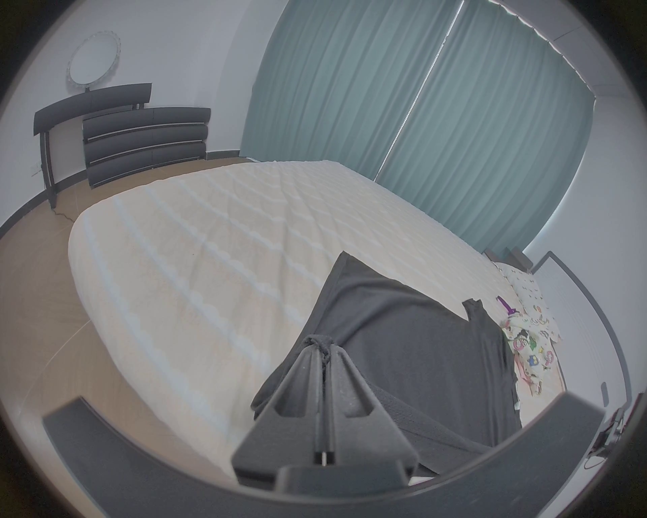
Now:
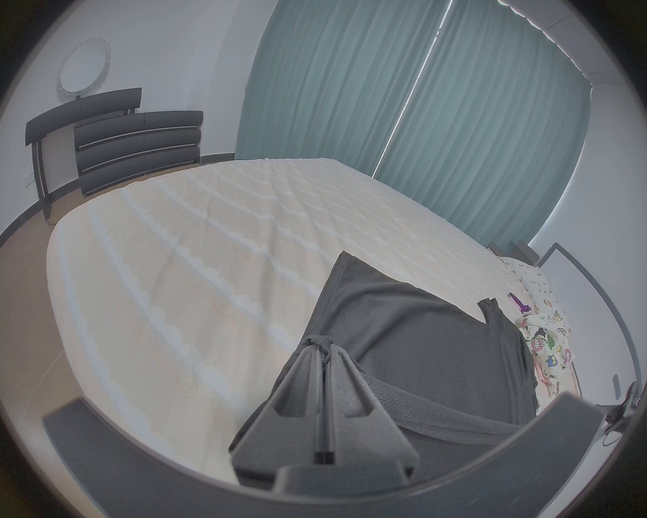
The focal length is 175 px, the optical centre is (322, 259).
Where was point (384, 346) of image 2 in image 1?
[373, 327]
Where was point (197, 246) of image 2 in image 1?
[223, 242]
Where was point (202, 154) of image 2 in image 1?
[208, 150]
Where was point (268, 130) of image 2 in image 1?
[274, 129]
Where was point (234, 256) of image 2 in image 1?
[255, 251]
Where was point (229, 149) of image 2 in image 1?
[234, 147]
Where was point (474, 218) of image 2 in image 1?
[471, 224]
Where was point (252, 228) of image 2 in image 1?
[267, 228]
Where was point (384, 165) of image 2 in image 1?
[386, 168]
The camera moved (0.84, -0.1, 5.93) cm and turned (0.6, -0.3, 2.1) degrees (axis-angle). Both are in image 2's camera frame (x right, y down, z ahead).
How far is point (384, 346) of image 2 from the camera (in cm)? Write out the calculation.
In image 1: (373, 327)
Lens distortion: too large to triangulate
Depth ≈ 18.5 cm
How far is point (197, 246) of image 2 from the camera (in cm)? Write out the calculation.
In image 1: (223, 242)
Lens distortion: too large to triangulate
Depth ≈ 21.0 cm
